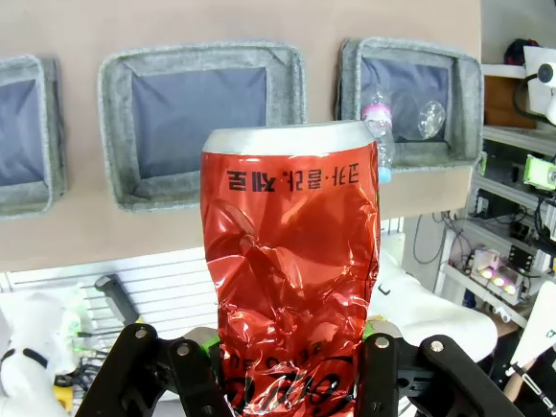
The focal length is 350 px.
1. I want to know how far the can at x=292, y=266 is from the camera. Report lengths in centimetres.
9.6 cm.
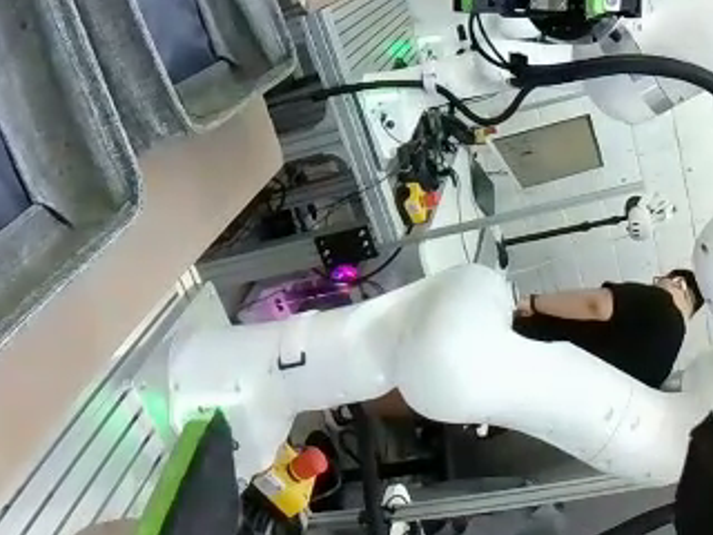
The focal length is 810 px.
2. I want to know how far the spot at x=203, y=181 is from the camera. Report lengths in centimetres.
83.7 cm.
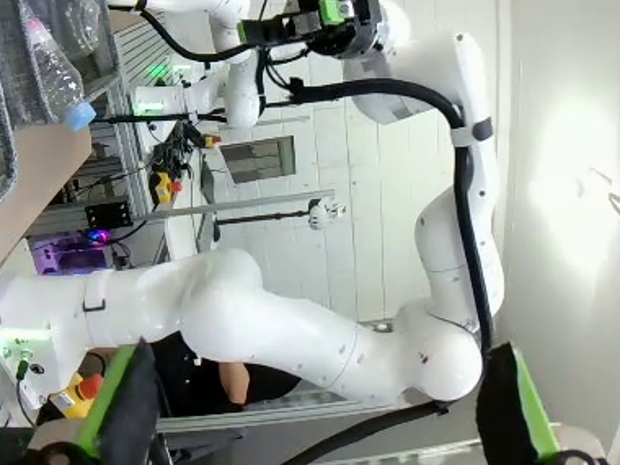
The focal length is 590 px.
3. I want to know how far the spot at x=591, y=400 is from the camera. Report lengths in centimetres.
279.2 cm.
